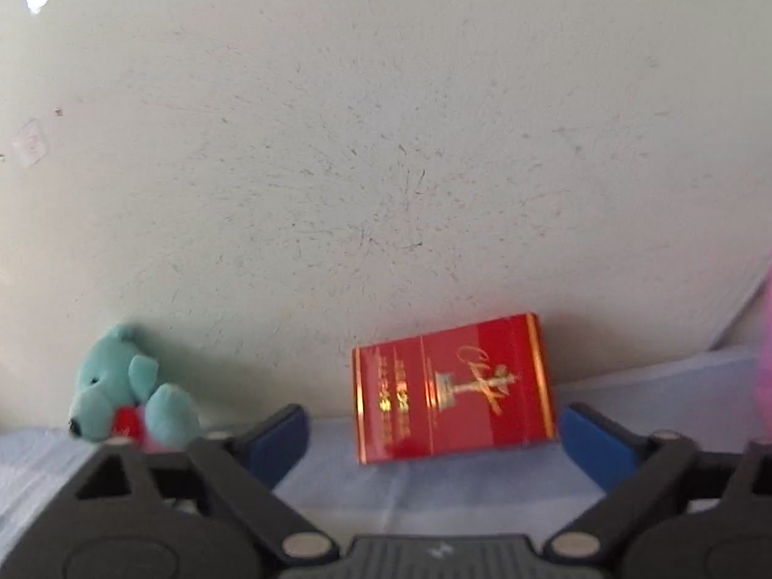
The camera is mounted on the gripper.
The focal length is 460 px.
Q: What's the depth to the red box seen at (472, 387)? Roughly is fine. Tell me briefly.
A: The red box seen at (472, 387) sits about 18 centimeters away.
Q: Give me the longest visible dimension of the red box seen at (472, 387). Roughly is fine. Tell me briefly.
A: Best guess, 8 centimeters.
